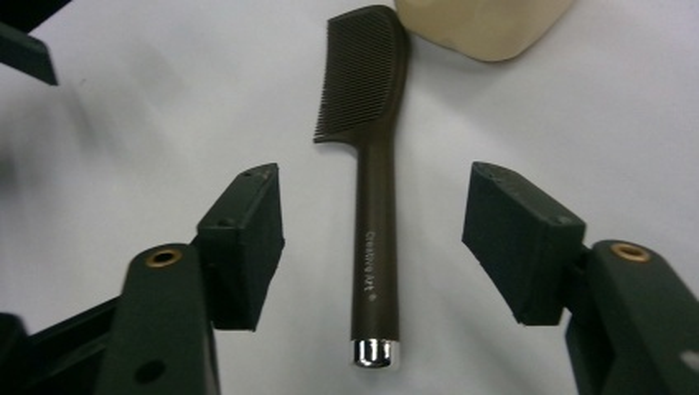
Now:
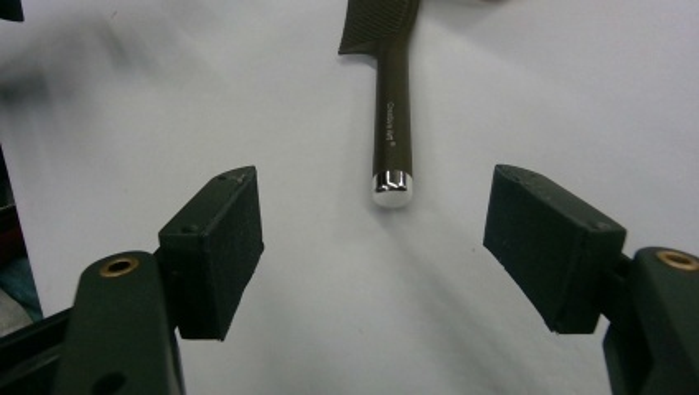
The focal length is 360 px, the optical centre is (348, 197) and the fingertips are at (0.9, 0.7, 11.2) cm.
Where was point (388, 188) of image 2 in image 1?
[369, 364]
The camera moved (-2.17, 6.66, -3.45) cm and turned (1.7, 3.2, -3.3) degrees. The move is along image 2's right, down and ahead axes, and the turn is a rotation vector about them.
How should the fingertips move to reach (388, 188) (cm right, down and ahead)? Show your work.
Same point in image 1: (369, 364)
Lens distortion: small
Corrected for the turn = (369, 364) rotated by (-1.7, -3.2, 3.3) degrees = (339, 377)
Shift in y = 377 - 188 = 189 px
Pixels from centre = 377 - 197 = 180 px
Depth = (focal length * move down - pixels from centre * move ahead) / shift = (360 * 6.66 - 180 * (-3.45)) / 189 = (2397.6 - (-621)) / 189 = 3018.6 / 189 = 16.0 cm
Right of the camera = (x - centre x) * depth / focal length = (388 - 348) * 16.0 / 360 = 1.8 cm
Down from the camera = (y - centre y) * depth / focal length = (188 - 197) * 16.0 / 360 = -0.4 cm
Offset = (right, down, depth) - fingertips = (1.8, -0.4, 16.0) - (0.9, 0.7, 11.2) = (0.9, -1.1, 4.8) cm
Between the fingers? no
